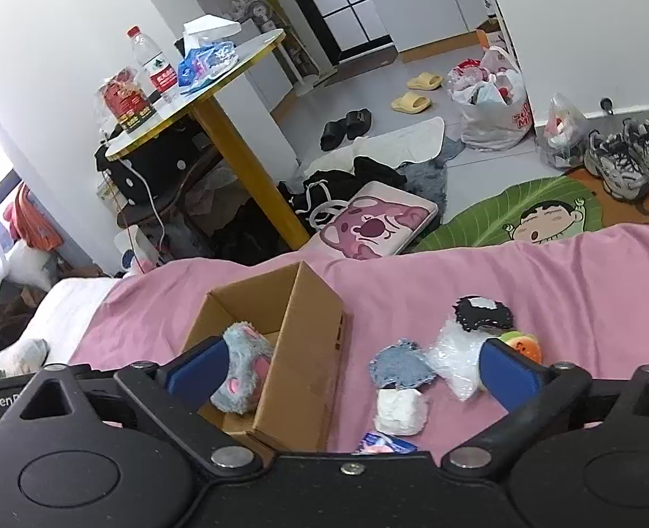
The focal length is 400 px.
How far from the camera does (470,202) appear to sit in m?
1.18

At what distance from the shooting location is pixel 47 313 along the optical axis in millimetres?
1080

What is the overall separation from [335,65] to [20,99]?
2.43 meters

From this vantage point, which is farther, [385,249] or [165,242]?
[165,242]

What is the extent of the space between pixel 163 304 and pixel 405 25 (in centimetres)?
221.8

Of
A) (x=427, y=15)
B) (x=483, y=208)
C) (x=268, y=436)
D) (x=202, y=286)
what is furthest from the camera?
(x=427, y=15)

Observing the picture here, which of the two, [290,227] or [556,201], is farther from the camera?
[290,227]

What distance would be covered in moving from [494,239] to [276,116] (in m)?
2.04

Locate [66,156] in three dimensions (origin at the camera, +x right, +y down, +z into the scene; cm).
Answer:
(-105.5, -41.5, 135.7)

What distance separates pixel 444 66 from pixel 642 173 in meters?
1.47

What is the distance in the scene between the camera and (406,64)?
2.29 metres

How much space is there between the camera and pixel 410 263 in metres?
0.47

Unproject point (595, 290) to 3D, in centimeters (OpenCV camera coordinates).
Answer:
(24.8, 2.8, 31.2)

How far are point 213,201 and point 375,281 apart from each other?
1.37 metres

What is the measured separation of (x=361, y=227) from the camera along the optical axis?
1182mm

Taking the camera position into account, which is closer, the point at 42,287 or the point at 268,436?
the point at 268,436

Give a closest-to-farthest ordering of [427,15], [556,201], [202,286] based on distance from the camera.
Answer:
1. [202,286]
2. [556,201]
3. [427,15]

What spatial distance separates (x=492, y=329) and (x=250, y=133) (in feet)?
5.21

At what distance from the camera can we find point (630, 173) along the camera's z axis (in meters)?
0.80

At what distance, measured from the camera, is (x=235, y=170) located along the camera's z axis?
1.10 metres

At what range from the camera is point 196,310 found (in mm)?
637

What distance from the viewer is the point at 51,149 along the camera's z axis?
4.270ft

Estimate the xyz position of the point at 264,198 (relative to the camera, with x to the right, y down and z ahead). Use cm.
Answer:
(-17.9, -19.2, 117.2)
